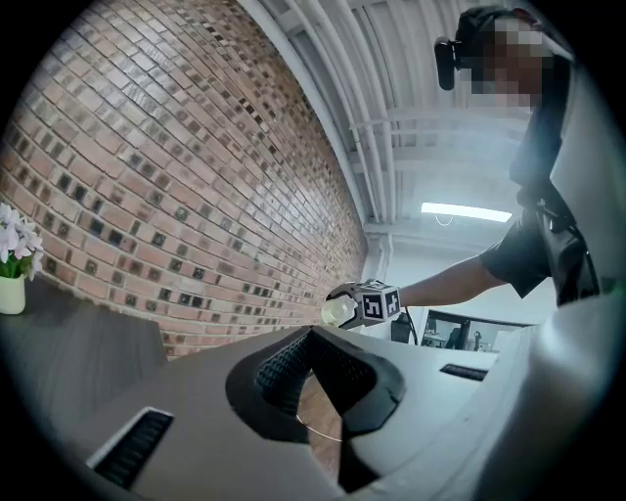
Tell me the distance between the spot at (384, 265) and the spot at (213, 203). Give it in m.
2.82

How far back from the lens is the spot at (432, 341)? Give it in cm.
189

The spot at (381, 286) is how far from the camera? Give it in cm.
32

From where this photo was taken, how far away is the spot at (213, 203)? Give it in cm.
53

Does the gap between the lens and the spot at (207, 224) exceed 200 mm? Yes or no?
yes

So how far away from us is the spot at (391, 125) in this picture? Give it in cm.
127

